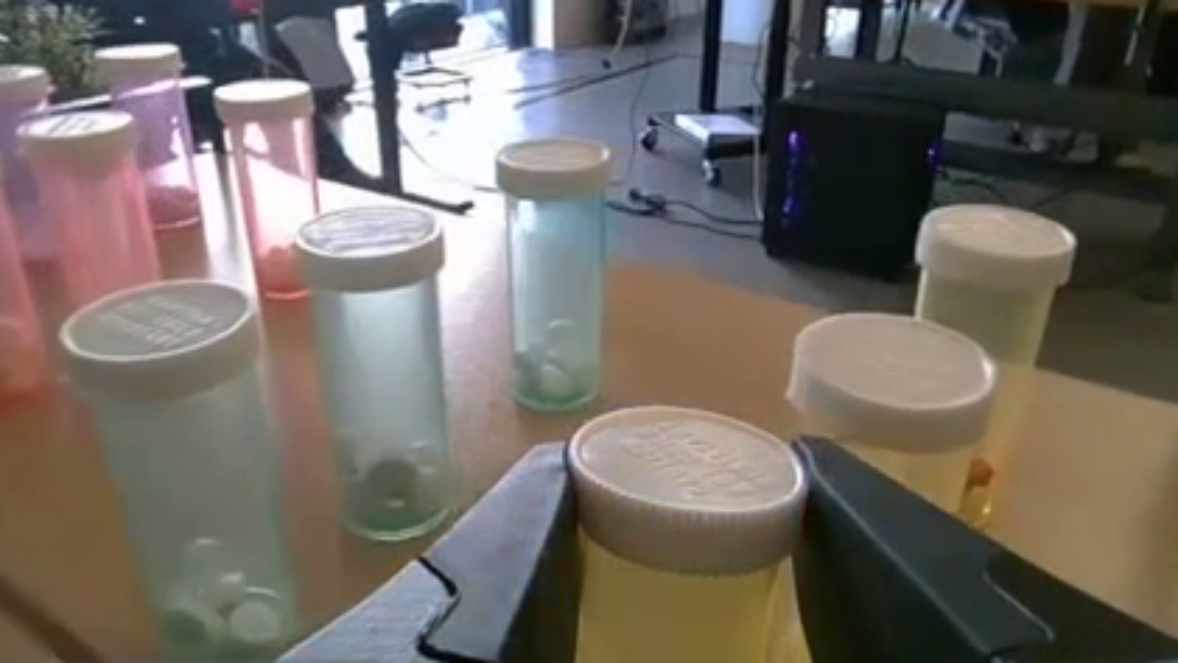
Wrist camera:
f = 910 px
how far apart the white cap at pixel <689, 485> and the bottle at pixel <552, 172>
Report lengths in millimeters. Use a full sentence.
Taking depth into account, the white cap at pixel <689, 485> and the bottle at pixel <552, 172> are 112 millimeters apart.
